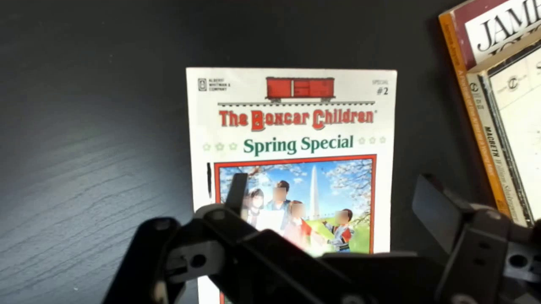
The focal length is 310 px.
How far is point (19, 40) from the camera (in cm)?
16.3
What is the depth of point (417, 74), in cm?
22.2
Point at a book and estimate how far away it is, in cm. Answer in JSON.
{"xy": [292, 126], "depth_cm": 20.3}
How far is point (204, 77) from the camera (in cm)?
18.5
